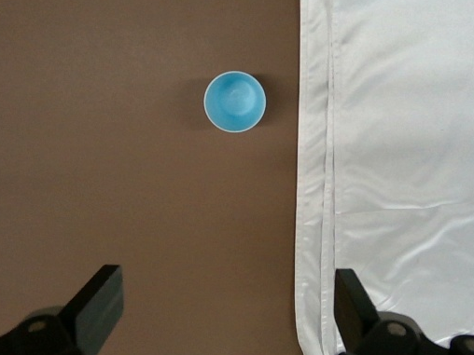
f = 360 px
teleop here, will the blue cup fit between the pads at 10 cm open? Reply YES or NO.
YES.
